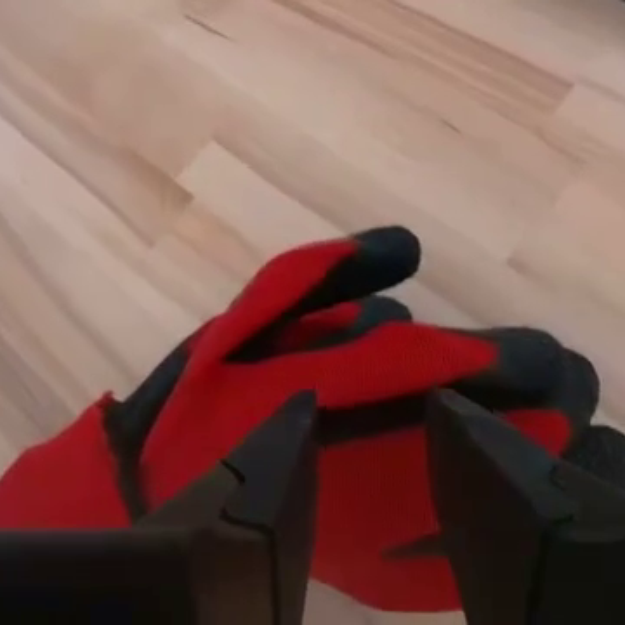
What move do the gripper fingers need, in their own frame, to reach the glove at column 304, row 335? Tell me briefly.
It needs 15 mm left, 0 mm up and 37 mm forward.

